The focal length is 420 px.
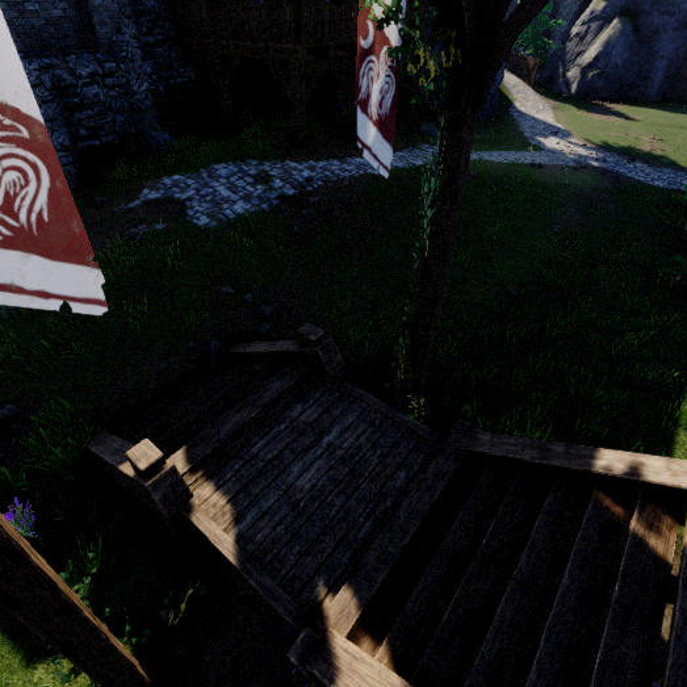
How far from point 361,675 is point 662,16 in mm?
49985

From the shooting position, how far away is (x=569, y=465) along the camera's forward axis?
4.77 meters

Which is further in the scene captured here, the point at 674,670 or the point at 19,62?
the point at 674,670

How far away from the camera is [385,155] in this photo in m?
4.99

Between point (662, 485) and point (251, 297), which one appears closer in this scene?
point (662, 485)

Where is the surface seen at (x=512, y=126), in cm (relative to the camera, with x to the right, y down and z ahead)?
(1209, -1560, 2993)

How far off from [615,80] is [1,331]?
153 feet

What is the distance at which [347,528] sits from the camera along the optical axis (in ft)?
16.5

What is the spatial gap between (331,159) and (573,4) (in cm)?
4669

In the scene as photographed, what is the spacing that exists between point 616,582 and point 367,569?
2228mm

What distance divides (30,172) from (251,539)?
13.8 feet

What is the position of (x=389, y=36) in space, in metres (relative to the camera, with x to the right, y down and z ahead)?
(0.46, -3.14, 4.14)

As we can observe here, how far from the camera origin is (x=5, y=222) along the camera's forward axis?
225cm

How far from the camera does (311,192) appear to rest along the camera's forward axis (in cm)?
1217

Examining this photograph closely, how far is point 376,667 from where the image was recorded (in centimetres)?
368

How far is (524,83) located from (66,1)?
37899 millimetres

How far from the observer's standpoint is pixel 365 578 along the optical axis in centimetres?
449

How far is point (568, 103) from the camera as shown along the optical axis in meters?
35.8

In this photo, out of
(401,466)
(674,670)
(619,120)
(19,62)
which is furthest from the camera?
(619,120)

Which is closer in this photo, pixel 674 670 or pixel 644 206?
pixel 674 670

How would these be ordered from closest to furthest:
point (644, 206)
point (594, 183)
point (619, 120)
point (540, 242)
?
point (540, 242) < point (644, 206) < point (594, 183) < point (619, 120)

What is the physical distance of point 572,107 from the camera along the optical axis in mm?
34372

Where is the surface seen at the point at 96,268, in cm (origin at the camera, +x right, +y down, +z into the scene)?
(-169, -51, 277)
